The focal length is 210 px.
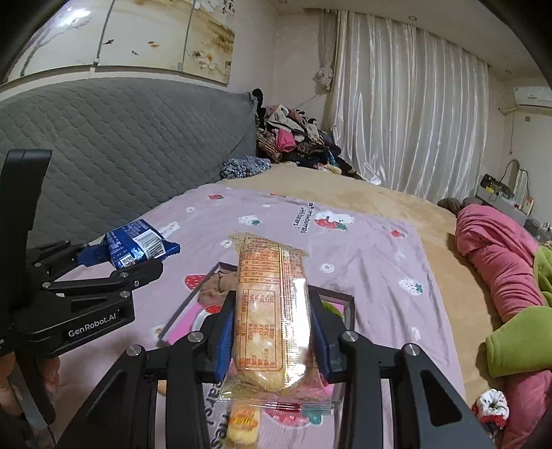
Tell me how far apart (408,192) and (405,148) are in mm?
544

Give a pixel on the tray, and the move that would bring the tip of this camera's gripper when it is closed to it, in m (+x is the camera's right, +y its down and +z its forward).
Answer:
(348, 304), offset (0.152, 0.091, 0.271)

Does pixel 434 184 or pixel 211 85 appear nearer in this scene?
pixel 211 85

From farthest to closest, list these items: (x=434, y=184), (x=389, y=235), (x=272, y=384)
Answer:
1. (x=434, y=184)
2. (x=389, y=235)
3. (x=272, y=384)

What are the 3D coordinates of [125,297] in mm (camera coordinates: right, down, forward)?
(-87, 33, 100)

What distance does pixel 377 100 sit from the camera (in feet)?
5.79

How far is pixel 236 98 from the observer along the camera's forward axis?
1.34 metres

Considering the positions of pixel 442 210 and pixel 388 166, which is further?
pixel 388 166

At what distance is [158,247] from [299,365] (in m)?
0.15

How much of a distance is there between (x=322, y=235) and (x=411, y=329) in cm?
38.7

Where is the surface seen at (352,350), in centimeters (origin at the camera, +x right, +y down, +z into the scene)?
(2.9, 4.0, 6.7)

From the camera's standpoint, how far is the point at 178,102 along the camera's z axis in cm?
80.3

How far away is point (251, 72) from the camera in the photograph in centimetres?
162.3

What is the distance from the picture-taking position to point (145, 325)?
322 millimetres

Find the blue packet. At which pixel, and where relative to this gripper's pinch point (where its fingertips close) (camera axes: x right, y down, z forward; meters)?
(137, 243), offset (-0.120, -0.035, 0.029)

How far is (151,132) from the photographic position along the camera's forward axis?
2.282 feet

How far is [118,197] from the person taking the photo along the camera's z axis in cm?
61.4

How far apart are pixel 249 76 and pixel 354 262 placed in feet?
6.78

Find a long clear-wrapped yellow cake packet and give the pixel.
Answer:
(271, 311)

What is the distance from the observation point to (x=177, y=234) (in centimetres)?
58.3
